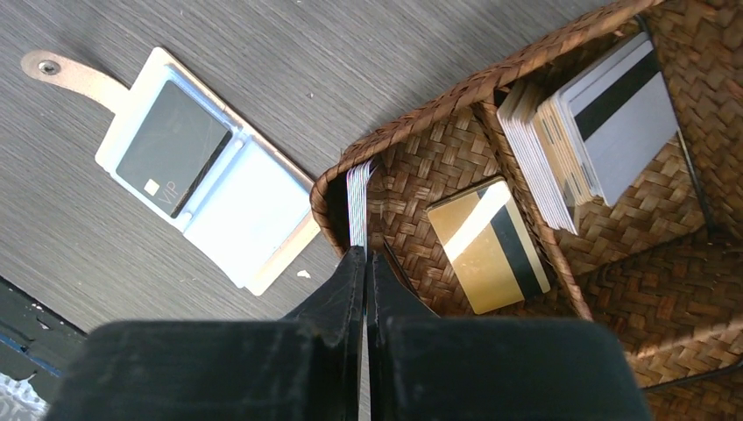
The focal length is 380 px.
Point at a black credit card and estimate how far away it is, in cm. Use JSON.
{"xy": [181, 138], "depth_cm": 25.6}
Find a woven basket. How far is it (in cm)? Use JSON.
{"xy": [643, 274], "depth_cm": 22.8}
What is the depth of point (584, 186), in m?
0.176
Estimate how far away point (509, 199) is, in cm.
24.2
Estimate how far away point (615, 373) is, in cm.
3.2
